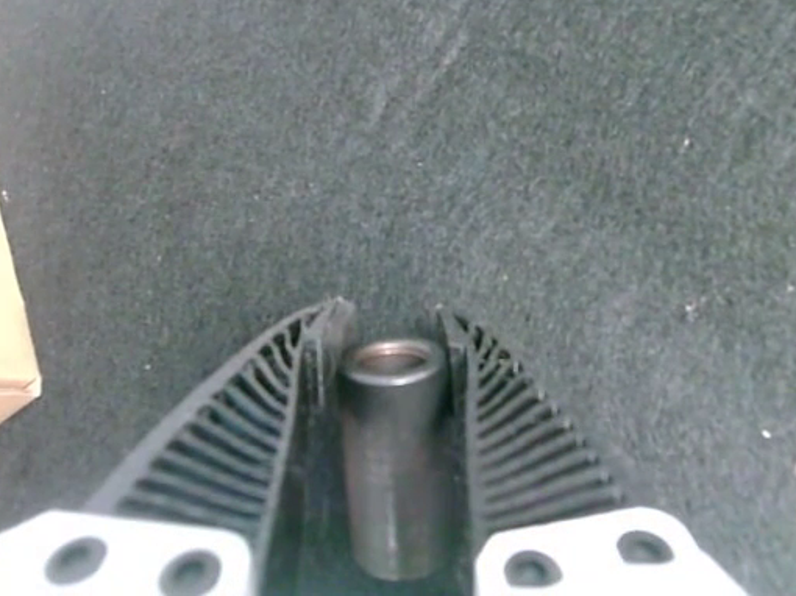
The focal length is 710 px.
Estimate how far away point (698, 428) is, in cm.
12.4
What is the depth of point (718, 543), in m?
0.119
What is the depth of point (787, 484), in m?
0.116
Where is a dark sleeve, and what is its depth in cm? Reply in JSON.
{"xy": [392, 447], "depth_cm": 11.6}
